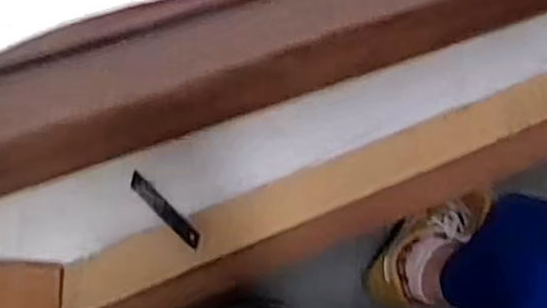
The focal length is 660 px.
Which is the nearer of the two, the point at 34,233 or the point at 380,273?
the point at 34,233

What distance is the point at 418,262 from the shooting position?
86.1 cm

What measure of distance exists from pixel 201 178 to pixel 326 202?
0.475 feet

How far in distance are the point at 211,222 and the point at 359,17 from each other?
327 millimetres

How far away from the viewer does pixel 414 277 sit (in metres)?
0.864

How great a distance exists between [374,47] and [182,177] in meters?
0.317

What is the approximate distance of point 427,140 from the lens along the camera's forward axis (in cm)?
77.1

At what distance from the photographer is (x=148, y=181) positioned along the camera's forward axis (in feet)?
2.331

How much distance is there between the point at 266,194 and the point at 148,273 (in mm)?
155

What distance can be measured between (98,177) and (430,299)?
43.6cm

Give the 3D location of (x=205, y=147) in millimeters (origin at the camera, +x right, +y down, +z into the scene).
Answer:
(-73, -7, 713)

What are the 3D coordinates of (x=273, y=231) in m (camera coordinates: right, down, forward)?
(0.000, 0.088, 0.747)

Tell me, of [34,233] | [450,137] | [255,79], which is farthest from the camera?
[450,137]

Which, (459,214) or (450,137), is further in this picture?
(459,214)

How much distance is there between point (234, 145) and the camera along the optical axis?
2.331 ft

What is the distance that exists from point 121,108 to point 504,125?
0.497 m

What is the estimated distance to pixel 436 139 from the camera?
77.1 centimetres

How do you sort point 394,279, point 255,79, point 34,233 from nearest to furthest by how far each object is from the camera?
point 255,79, point 34,233, point 394,279

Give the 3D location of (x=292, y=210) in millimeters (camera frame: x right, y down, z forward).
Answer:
(22, 63, 741)

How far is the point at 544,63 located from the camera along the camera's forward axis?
778 mm

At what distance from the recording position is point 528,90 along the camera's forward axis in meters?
0.779

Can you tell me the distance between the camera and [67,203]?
2.300 ft

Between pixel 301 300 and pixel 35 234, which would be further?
pixel 301 300
